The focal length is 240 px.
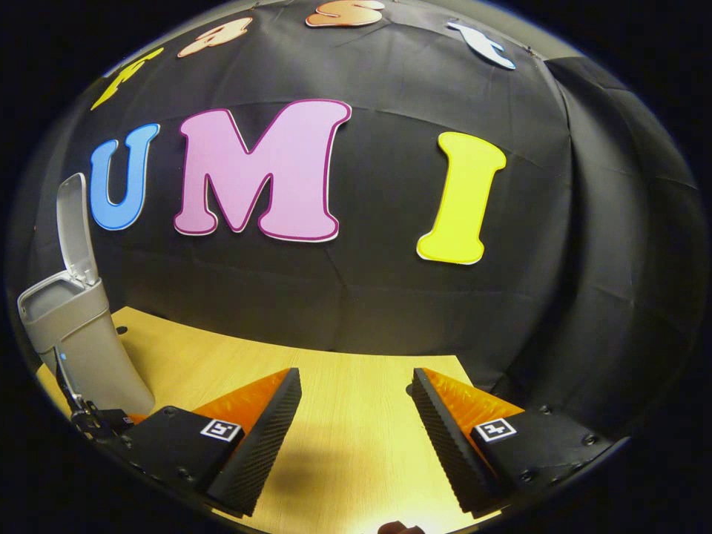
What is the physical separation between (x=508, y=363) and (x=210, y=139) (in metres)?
1.064

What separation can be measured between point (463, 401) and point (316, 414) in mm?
377

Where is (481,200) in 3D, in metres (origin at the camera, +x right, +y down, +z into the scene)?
(0.261, -0.158, 0.424)

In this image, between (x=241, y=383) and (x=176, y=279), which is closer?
(x=241, y=383)

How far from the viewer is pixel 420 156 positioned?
1.269 ft

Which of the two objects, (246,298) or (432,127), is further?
(246,298)

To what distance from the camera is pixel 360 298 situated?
0.497 metres

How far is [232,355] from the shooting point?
0.480 meters

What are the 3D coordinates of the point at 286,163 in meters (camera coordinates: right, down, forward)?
(-0.122, -0.209, 0.371)

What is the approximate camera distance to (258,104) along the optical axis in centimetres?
31.9

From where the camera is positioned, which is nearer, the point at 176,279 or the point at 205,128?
the point at 205,128

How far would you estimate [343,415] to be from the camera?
1.183ft

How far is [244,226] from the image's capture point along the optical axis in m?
0.413

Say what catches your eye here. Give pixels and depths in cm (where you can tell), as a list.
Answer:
- bin (72, 326)
- counter (354, 414): 36.5 cm

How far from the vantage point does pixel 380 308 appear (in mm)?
510

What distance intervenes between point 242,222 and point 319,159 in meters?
0.194

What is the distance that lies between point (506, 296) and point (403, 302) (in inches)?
11.32

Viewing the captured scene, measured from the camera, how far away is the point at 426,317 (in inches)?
20.74
